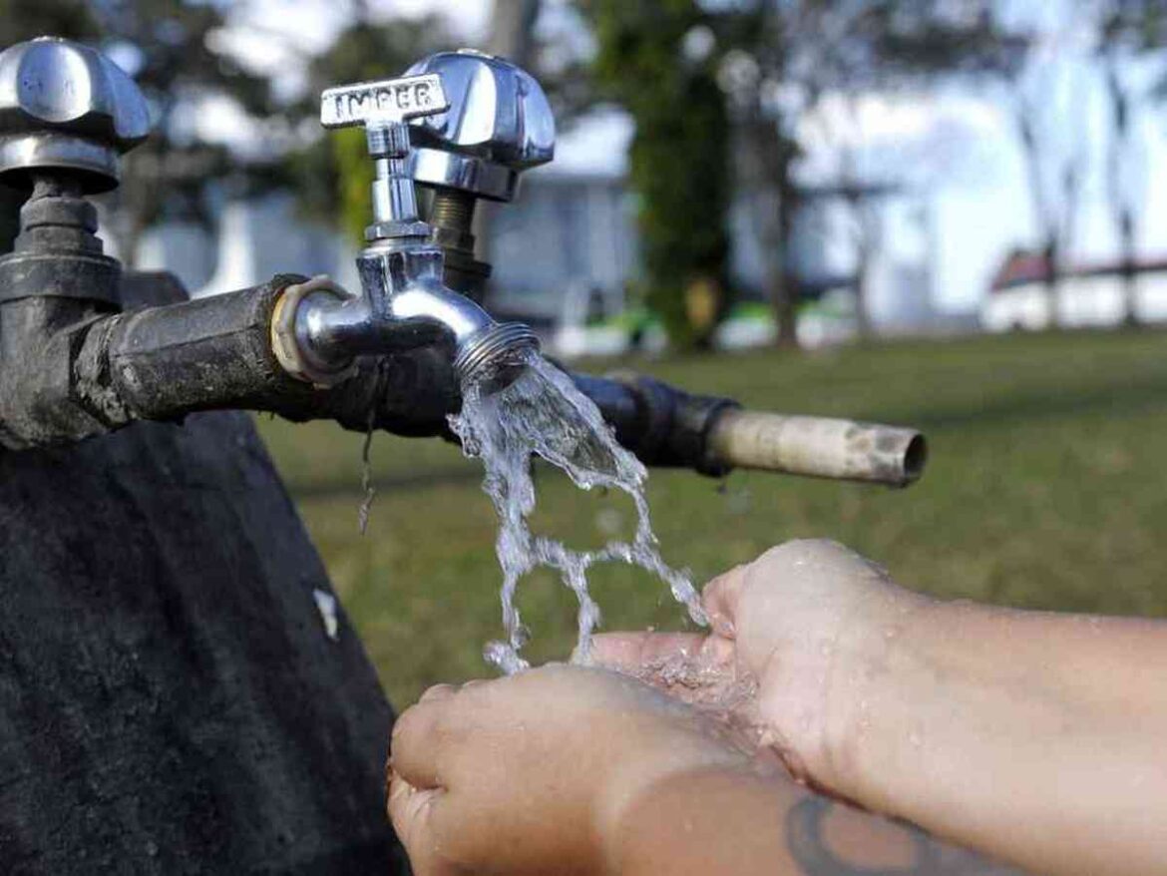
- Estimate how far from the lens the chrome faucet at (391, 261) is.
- I'd estimate 88.6 cm.
